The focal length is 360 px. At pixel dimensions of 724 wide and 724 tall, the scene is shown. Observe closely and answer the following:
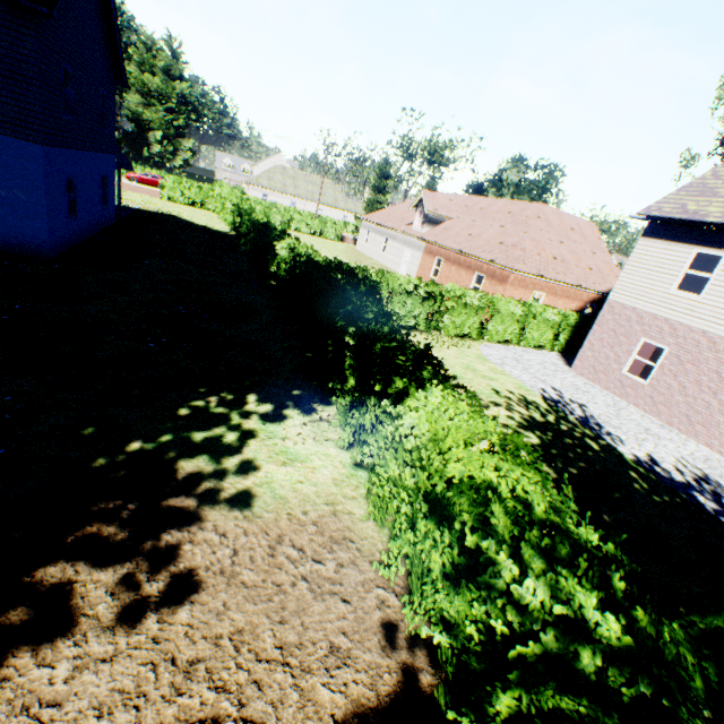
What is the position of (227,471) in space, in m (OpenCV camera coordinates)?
(-2.12, 1.73, 5.74)

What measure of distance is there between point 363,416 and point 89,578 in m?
4.01

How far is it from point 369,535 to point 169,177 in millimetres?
59178

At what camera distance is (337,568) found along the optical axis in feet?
15.4

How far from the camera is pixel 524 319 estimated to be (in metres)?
17.8

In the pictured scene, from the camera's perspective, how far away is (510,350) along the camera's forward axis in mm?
17641

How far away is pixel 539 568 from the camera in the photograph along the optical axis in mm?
2877

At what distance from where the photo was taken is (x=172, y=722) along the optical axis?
9.95 ft

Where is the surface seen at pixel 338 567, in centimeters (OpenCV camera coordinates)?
(-30, 268, 472)

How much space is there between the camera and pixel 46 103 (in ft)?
36.6

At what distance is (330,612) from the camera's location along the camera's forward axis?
13.7 feet

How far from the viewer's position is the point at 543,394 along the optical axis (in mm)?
13000

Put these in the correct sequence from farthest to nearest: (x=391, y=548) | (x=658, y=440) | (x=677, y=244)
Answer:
(x=677, y=244)
(x=658, y=440)
(x=391, y=548)

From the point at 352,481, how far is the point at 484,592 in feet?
10.7

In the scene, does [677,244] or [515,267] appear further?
[515,267]

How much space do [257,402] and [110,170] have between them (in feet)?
61.6

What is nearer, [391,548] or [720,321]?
[391,548]

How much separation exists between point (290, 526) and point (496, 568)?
319 cm

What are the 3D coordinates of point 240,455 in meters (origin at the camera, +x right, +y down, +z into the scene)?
(-2.06, 1.58, 6.14)

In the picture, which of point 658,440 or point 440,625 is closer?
point 440,625

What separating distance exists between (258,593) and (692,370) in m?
15.8

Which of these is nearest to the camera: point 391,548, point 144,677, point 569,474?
point 144,677

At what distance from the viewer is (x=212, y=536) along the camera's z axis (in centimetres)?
464
